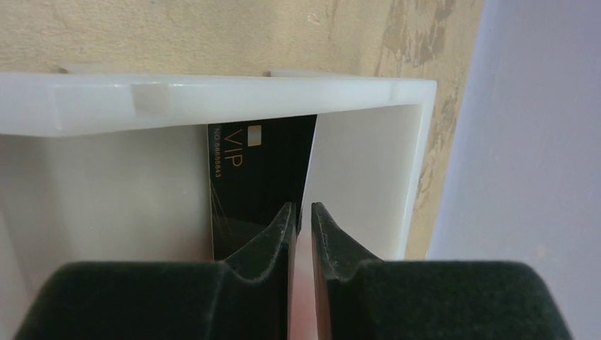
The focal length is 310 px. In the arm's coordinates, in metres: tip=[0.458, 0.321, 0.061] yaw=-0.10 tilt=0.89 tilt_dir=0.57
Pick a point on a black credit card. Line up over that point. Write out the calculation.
Black credit card: at (259, 149)
Going straight down, the gripper lands at: (261, 186)
Offset right in the picture ≈ 0.000 m
Offset up in the picture ≈ 0.022 m
Picture right, in the arm's axes = (cos(yaw), sin(yaw)) = (cos(-0.10), sin(-0.10)) = (0.995, -0.100)
Picture up, in the arm's axes = (-sin(yaw), cos(yaw)) = (0.100, 0.995)
Move = offset right × picture right + offset up × picture up = 0.000 × (0.995, -0.100) + 0.022 × (0.100, 0.995) = (0.002, 0.022) m
New position = tip + move = (0.458, 0.321) + (0.002, 0.022) = (0.460, 0.343) m
Length of the move = √(0.002² + 0.022²) = 0.022 m
Lined up before the move (within 0.02 m)? 0.022 ≥ 0.02, so no
